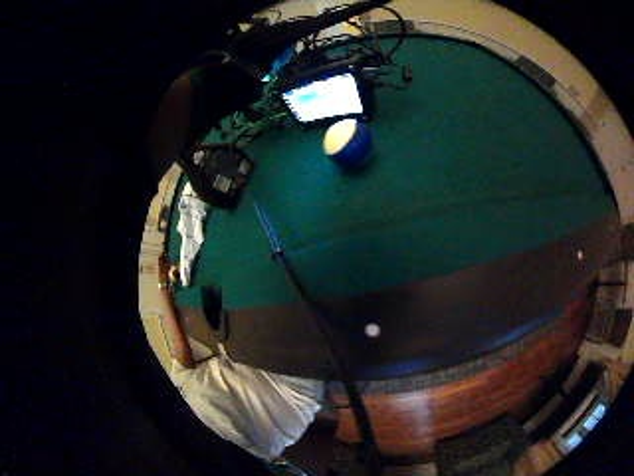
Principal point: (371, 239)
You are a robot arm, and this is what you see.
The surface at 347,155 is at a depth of 15cm.
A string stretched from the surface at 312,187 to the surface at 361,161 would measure 8cm.
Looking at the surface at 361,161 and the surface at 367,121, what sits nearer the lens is the surface at 361,161.
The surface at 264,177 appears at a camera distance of 23cm.
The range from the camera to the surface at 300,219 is 20cm.
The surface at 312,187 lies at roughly 21cm from the camera.
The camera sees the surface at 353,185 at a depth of 19cm.
